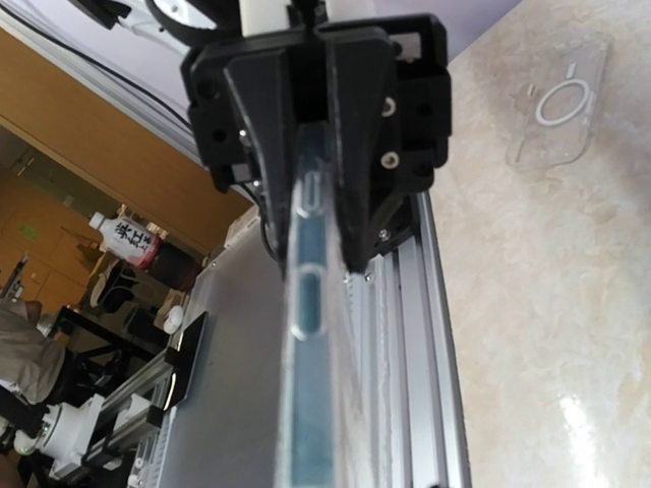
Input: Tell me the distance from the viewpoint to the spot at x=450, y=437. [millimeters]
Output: About 335 millimeters.
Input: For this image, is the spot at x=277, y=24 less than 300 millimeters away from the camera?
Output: Yes.
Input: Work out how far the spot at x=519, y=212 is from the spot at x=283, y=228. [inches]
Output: About 12.7 inches.
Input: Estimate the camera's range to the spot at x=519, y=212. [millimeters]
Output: About 403 millimeters.
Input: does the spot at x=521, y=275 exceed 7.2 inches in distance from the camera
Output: Yes.
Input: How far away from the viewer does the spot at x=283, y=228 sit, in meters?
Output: About 0.131 meters.
